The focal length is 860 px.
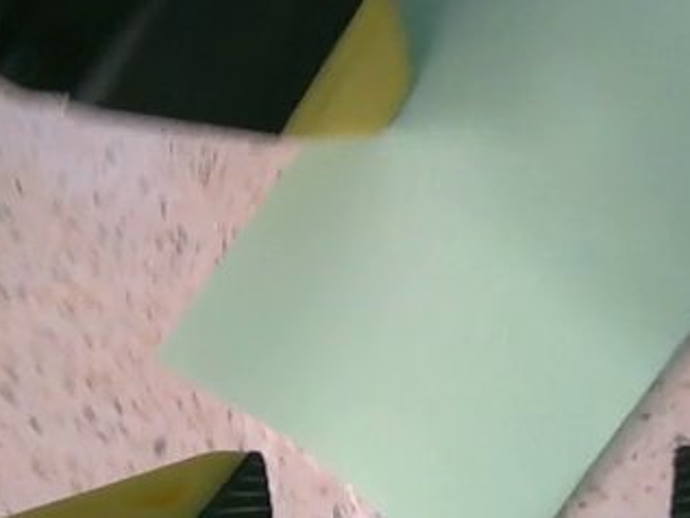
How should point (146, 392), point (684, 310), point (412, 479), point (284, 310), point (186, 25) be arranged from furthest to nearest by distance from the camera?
point (146, 392) > point (284, 310) > point (412, 479) > point (684, 310) > point (186, 25)

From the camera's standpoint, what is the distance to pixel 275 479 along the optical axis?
23.1 cm

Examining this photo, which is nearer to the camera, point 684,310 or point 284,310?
point 684,310

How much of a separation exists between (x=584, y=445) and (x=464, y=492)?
32 mm

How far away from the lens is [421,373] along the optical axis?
213 millimetres

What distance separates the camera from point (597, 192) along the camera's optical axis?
19.4cm

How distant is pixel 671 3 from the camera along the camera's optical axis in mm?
189

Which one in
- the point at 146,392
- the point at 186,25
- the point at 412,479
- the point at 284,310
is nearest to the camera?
the point at 186,25

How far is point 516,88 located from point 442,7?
0.03 meters

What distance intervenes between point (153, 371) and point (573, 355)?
123 mm

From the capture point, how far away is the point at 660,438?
7.19 inches

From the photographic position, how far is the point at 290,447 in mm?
230

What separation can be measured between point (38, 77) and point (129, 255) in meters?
0.12

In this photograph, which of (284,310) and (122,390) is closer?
(284,310)

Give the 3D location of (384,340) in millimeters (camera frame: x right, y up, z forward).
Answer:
(10, -20, 219)

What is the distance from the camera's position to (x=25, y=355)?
0.28 m

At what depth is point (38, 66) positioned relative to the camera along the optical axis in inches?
5.83

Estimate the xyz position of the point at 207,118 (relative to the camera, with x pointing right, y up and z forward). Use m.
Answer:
(-0.024, 0.025, 0.156)

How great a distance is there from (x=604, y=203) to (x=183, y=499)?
5.42 inches

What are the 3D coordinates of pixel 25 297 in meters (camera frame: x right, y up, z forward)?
(-0.099, -0.011, 0.284)

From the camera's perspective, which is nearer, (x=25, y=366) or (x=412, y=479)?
(x=412, y=479)

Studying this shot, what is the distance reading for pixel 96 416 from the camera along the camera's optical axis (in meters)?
0.26
